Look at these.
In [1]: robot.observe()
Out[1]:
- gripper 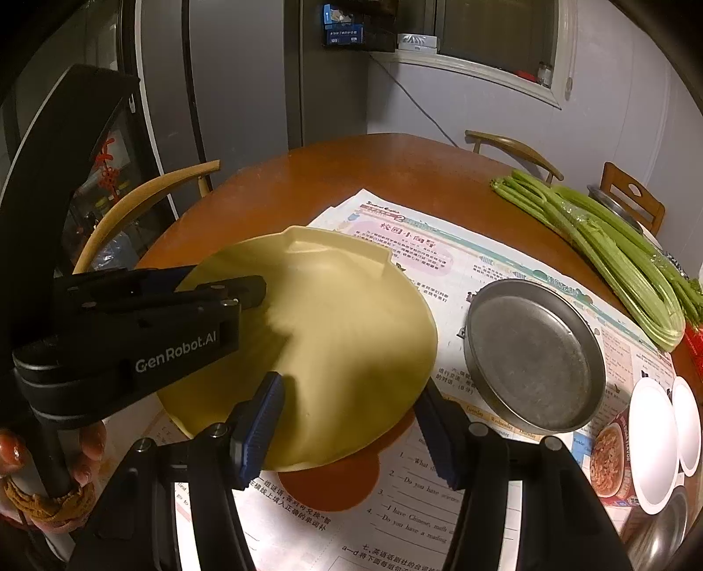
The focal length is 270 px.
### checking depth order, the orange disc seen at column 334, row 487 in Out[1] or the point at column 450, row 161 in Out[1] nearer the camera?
Pretty sure it's the orange disc seen at column 334, row 487 in Out[1].

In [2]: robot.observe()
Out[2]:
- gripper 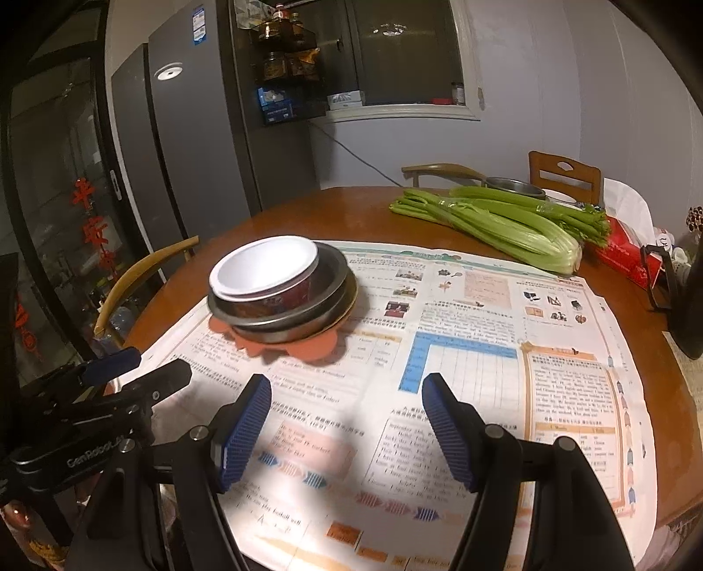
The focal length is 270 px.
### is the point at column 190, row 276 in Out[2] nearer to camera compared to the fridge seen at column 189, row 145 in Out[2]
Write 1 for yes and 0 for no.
1

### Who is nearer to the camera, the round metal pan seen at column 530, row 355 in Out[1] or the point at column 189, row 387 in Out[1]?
the point at column 189, row 387 in Out[1]

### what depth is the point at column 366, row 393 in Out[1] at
The depth is 11.9 centimetres.

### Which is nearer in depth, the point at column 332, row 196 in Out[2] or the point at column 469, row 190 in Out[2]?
The point at column 469, row 190 in Out[2] is nearer.

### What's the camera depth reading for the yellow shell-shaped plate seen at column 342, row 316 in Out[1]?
Its depth is about 14.9 centimetres.

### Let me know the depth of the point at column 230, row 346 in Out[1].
It's 9.2 centimetres away.

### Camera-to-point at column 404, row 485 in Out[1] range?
Its depth is about 12.3 centimetres.

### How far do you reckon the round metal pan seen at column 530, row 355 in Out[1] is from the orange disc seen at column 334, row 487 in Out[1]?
I'd say 17.3 centimetres.

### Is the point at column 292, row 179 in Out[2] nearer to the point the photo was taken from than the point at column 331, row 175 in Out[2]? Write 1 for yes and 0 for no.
1

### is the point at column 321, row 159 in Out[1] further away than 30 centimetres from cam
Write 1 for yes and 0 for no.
1

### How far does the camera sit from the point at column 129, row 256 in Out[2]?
Somewhere near 134.2 centimetres.

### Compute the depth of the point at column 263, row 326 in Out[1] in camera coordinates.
I'd say 15.3 centimetres.

